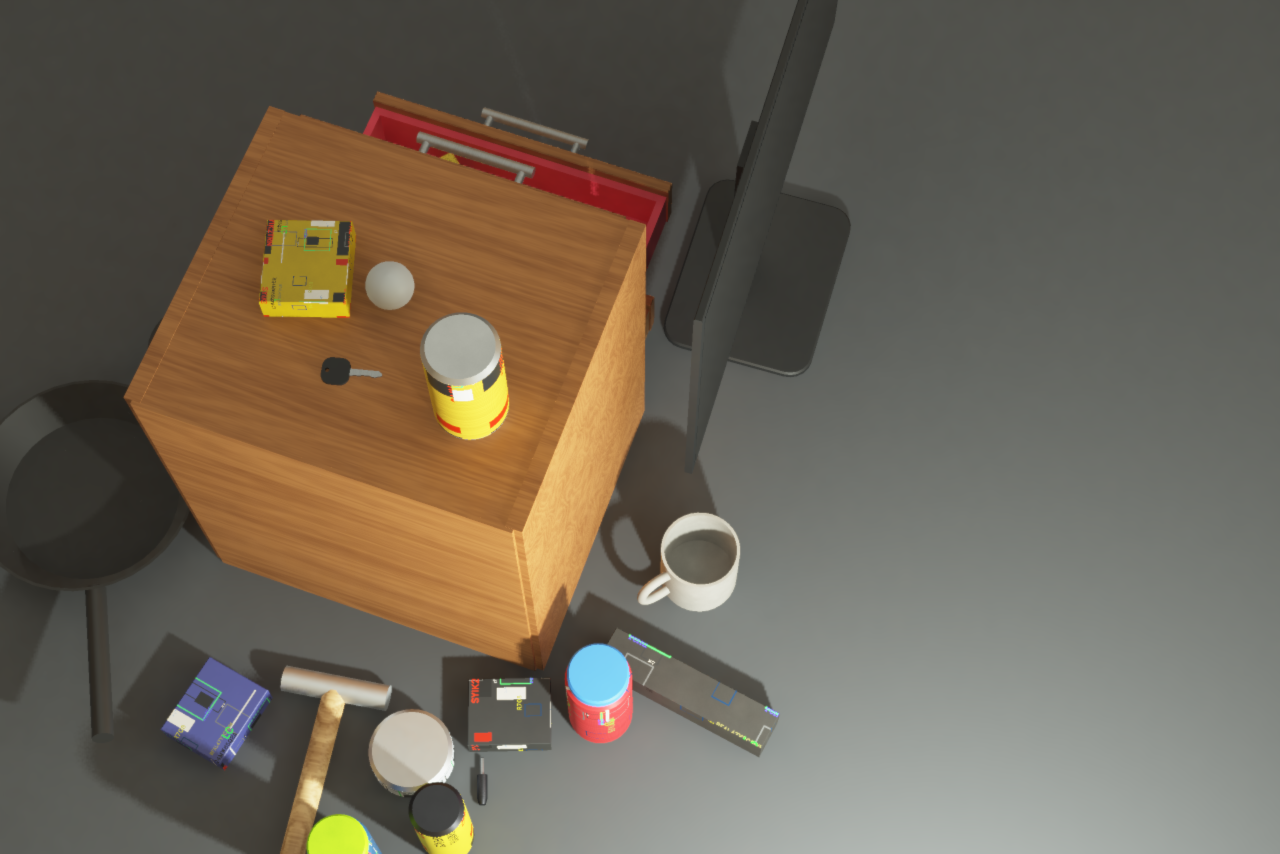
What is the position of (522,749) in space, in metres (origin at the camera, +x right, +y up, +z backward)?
(-0.120, -0.330, -2.038)

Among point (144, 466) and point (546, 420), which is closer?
point (546, 420)

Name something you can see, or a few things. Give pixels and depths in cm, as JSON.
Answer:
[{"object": "pan", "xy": [84, 507], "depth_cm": 214.3}]

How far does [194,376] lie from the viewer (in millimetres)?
1744

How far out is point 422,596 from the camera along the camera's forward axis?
1.968m

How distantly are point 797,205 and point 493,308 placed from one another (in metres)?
0.616

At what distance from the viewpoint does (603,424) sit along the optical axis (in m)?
1.936

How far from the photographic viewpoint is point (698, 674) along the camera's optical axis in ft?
6.673

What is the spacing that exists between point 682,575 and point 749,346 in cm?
27.6

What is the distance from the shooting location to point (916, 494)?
2.154 m

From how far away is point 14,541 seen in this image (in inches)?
83.74

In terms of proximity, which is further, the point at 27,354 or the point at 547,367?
the point at 27,354

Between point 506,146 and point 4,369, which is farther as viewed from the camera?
point 4,369

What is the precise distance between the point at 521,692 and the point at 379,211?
0.533 m

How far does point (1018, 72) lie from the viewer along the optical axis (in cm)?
236.3

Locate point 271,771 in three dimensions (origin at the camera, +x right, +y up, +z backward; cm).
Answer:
(-37.6, -35.2, -203.6)

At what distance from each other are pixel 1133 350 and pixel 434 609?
2.733ft

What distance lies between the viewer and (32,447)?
7.119 ft
